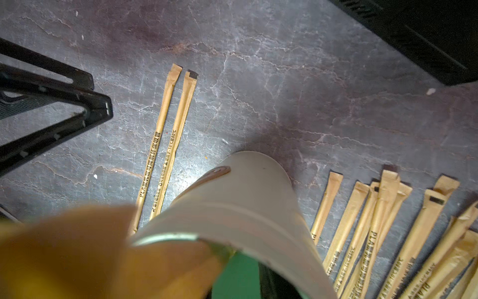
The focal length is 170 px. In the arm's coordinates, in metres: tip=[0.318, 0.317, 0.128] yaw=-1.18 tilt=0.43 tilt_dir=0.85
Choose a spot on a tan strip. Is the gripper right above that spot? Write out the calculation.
Tan strip: at (173, 75)
Where the gripper would land: (255, 182)
Offset right in the image: about -0.103 m
Offset up in the image: about 0.123 m
Image right, in the arm's axes = (cos(yaw), sin(yaw)) = (cos(-1.18), sin(-1.18)) = (0.381, -0.925)
Image up, in the arm's axes = (-sin(yaw), cos(yaw)) = (0.925, 0.381)
Move = offset right * image right + offset up * image up = -0.103 * (0.381, -0.925) + 0.123 * (0.925, 0.381) = (0.075, 0.142) m
New position = tip + move = (0.318, 0.317) + (0.075, 0.142) = (0.393, 0.459) m
Length of the move = sqrt(0.075^2 + 0.142^2) = 0.161 m
Lined up (within 0.02 m)? 0.161 >= 0.02, so no
